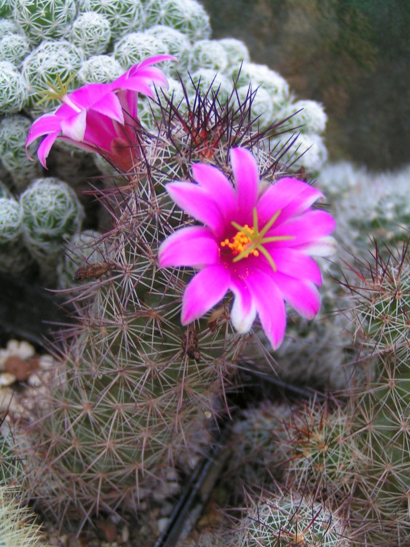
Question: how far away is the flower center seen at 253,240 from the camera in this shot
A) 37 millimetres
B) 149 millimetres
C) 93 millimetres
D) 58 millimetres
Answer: B)

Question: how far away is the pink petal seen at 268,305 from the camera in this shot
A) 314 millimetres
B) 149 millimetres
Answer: B)

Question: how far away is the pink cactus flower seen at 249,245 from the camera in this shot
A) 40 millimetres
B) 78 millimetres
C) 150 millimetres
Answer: C)

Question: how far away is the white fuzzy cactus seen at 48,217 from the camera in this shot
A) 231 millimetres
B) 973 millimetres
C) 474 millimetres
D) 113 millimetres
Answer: A)

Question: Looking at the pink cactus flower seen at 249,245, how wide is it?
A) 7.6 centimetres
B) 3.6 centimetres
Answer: B)

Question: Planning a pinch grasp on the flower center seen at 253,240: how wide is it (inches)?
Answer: 0.5 inches.

